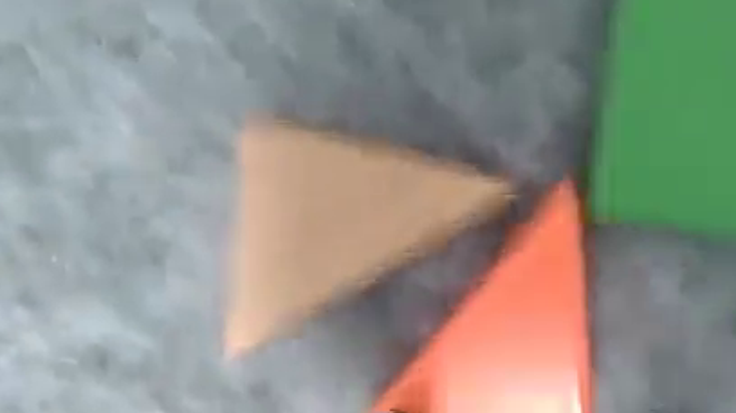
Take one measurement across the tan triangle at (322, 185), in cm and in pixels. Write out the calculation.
True span ≈ 2.5 cm
Opposite edges: (287, 123), (376, 278)
Span in the image = √((376 - 287)² + (278 - 123)²) = 179 px
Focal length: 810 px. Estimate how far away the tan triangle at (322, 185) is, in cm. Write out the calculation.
Depth = focal length × true span / span in the image = 810 × 2.5 / 179 = 11.3 cm
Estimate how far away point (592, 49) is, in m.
0.11
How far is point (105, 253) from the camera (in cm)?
12.4
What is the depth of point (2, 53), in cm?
11.5
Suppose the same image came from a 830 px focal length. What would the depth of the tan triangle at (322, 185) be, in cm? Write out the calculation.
Depth = focal length × true span / span in the image = 830 × 2.5 / 179 = 11.6 cm
